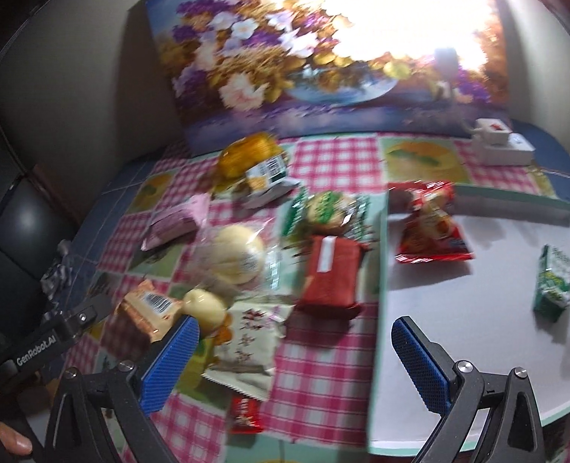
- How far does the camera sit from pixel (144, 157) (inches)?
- 23.7 in
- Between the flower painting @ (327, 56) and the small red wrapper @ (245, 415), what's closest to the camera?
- the small red wrapper
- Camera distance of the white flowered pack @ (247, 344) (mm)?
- 169 mm
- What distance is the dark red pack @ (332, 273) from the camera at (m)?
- 0.179 m
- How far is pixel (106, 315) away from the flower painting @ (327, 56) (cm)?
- 39.8 cm
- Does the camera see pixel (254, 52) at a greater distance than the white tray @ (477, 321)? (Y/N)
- Y
